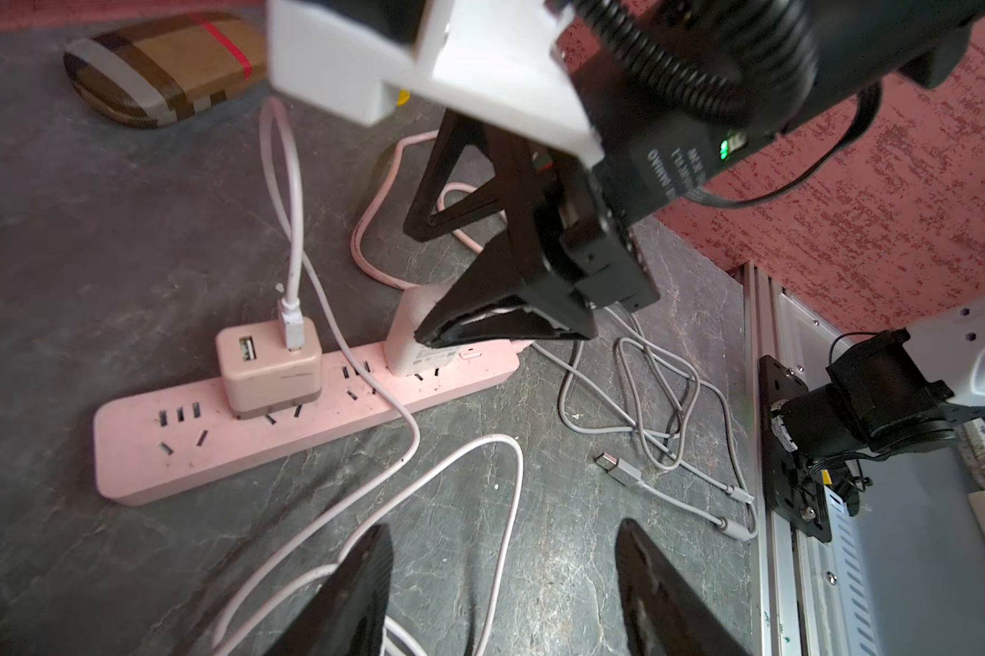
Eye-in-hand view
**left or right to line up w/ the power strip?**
left

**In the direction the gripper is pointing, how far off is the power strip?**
~7.2 cm

